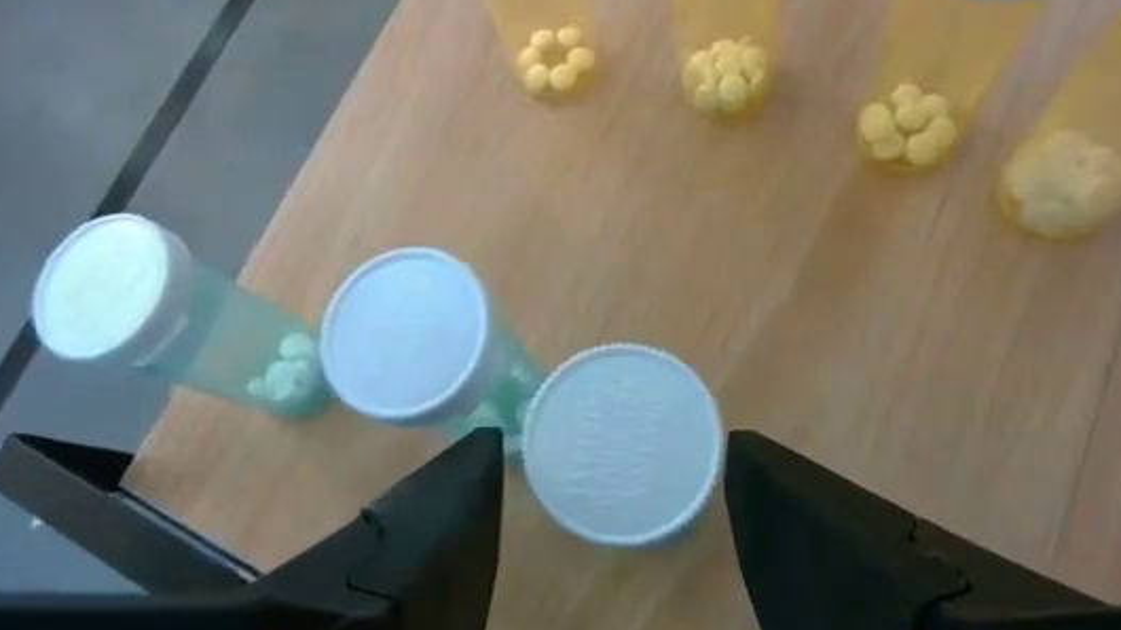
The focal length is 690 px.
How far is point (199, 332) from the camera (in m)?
0.121
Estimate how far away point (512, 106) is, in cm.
18.0
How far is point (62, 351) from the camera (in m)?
0.110
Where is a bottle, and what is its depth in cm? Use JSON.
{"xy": [134, 307], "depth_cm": 11.0}
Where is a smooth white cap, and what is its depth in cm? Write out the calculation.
Position in the image: (413, 347)
Edge pixels: (323, 369), (491, 310)
Size in pixels = sqrt((491 - 323)^2 + (369 - 310)^2) = 178 px
Actual size ≈ 2.6 cm
Distance from the camera = focal length * actual size / size in pixels = 690 * 2.6 / 178 = 10.1 cm
